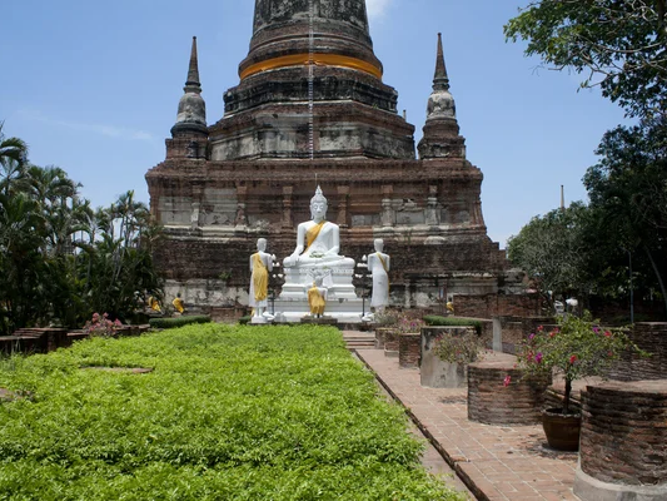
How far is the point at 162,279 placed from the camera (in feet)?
92.0

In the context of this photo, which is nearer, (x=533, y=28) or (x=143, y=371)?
(x=143, y=371)

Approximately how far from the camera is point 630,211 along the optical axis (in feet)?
73.0

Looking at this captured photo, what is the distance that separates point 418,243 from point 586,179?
7974 millimetres

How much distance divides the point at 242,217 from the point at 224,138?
636 centimetres

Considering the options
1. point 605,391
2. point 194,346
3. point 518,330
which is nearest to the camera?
point 605,391

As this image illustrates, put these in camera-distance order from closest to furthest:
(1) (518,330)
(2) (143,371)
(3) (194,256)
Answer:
(2) (143,371)
(1) (518,330)
(3) (194,256)

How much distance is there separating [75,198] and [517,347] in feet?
64.3

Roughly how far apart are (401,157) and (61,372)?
28744mm

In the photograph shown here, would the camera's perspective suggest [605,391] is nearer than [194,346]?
Yes

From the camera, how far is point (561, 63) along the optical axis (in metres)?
16.2

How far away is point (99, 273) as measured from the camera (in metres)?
24.2

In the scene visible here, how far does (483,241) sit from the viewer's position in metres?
30.5

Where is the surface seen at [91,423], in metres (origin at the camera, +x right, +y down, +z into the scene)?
(-2.21, 1.59, 6.08)

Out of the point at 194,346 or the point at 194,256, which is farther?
the point at 194,256

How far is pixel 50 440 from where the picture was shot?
5.62m

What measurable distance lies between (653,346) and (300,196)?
2331cm

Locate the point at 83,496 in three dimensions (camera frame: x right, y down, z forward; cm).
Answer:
(-170, 167, 450)

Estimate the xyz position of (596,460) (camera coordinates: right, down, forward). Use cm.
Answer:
(204, 163, 525)

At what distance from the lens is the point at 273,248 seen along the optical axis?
101 ft

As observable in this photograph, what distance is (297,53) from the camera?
35.7 metres

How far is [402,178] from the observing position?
106 ft

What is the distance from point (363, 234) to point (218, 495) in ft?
91.3
